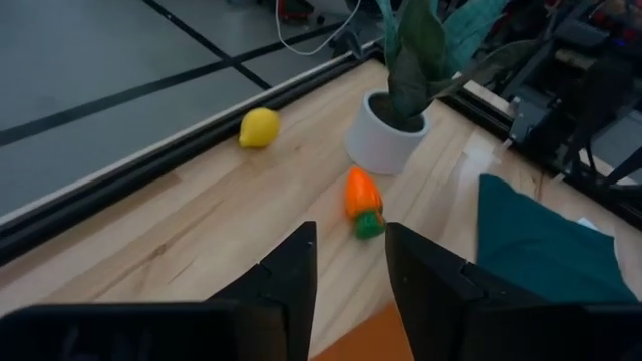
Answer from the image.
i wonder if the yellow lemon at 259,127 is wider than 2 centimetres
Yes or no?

yes

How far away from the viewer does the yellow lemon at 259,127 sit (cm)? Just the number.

38.3

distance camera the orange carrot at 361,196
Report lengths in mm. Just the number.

362

